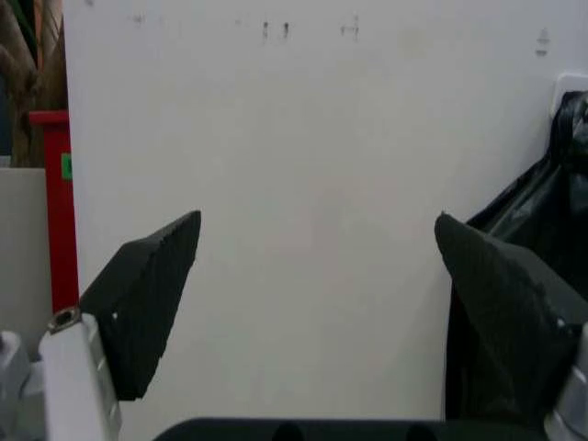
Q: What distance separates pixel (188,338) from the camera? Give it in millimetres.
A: Depth: 461mm.
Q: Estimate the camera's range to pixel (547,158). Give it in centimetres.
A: Pixel (547,158) sits about 44cm away.
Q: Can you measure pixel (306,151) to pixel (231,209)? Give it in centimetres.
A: 13cm
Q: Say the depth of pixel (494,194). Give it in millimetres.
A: It's about 454mm away.
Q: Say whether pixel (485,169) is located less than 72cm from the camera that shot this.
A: Yes
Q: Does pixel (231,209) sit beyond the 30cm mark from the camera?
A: Yes
